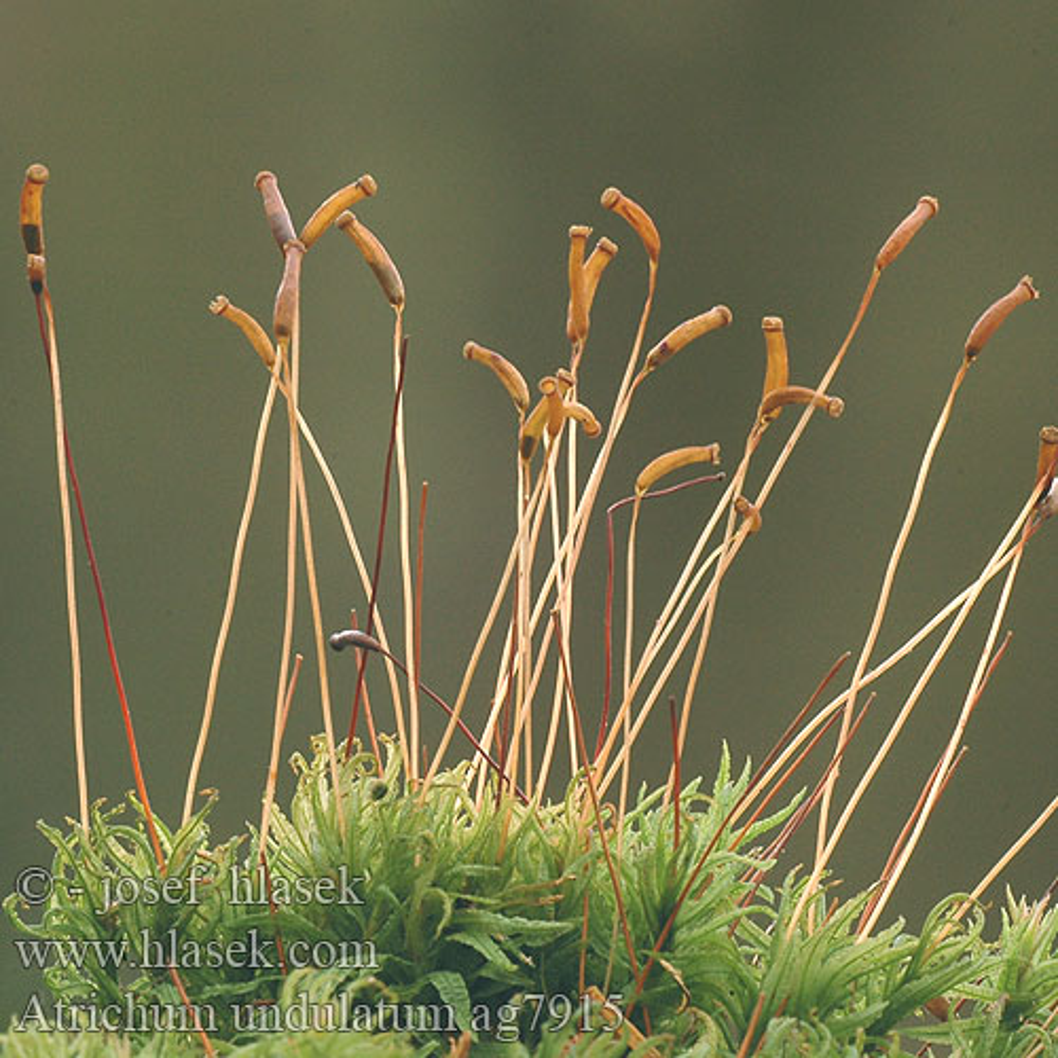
For this image, determine the depth of the curved capsule seen at 578,284. In inches, please.
3.5
How far back from the lens is the slender stalk seen at 104,612? In inches, please.
3.2
Report the point-to-point distance between the slender stalk seen at 104,612 and the curved capsule seen at 578,284. In inches, please.
0.9
